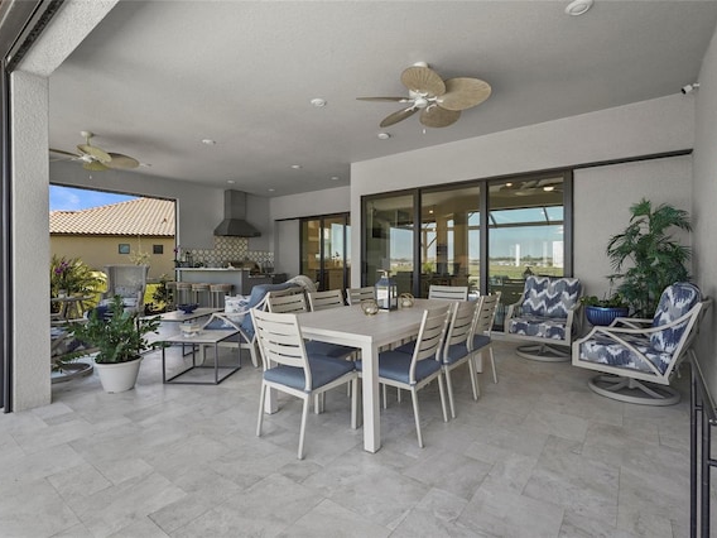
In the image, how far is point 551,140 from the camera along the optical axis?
4.53 meters

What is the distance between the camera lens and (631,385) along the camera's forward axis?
9.93 feet

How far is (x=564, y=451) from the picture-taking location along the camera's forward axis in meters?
2.12

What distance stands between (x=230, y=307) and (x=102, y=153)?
8.59 ft

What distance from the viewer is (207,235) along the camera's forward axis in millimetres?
8722

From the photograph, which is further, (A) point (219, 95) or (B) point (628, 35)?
(A) point (219, 95)

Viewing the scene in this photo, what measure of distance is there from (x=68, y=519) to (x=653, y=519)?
256 cm

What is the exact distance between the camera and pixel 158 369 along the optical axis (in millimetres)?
3848

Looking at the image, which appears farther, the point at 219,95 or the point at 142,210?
the point at 142,210

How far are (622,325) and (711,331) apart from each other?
2.70ft

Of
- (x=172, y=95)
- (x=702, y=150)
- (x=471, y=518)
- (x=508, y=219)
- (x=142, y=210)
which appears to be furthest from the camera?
(x=142, y=210)

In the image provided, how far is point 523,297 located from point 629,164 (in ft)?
6.35

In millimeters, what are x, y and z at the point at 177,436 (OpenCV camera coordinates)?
(-1176, 1088, 2376)

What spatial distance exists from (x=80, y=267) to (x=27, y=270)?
2.81 meters

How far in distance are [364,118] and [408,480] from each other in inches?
154

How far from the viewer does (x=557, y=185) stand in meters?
4.65

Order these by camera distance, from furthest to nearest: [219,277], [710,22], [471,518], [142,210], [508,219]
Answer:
[142,210], [219,277], [508,219], [710,22], [471,518]

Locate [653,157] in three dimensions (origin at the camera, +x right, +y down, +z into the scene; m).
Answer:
(3.25, -1.23, 3.91)

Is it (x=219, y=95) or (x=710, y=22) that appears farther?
(x=219, y=95)

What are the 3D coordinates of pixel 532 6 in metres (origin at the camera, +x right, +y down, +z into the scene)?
(1.19, -1.79, 2.44)

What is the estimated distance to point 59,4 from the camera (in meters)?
2.27

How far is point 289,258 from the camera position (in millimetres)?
9848

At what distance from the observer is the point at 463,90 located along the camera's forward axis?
2913 millimetres
